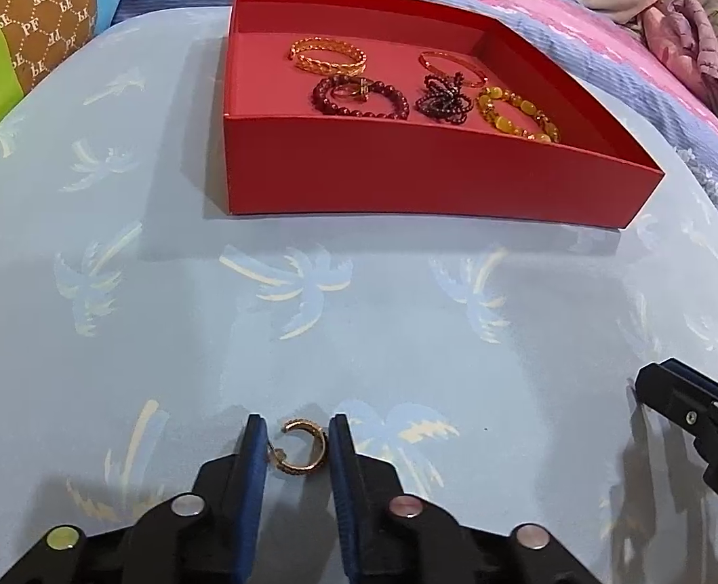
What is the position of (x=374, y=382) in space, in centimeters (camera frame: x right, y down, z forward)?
(0.6, 3.1, 14.0)

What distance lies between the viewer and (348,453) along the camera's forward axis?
10.0 centimetres

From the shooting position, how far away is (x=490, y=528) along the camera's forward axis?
0.117 m

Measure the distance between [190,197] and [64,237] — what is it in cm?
6.1

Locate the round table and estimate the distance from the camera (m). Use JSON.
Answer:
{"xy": [161, 319], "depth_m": 0.136}

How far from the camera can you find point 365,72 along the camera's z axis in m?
0.278

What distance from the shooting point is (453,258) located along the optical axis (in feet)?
0.596

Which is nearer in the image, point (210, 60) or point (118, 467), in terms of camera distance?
point (118, 467)

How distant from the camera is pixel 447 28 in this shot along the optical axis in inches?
12.90

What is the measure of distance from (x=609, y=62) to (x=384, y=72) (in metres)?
0.431

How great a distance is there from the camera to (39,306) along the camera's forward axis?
0.126 metres

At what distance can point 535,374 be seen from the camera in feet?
0.512

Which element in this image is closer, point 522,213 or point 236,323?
point 236,323

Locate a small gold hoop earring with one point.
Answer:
(301, 448)

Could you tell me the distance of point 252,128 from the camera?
134mm

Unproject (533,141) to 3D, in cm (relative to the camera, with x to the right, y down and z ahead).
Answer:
(7.6, -6.5, 16.1)

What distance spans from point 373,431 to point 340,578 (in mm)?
48

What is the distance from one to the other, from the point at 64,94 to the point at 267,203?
199 mm

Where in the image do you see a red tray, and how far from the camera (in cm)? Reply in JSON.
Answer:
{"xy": [432, 176], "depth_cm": 17.1}

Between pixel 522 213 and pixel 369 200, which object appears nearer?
pixel 369 200
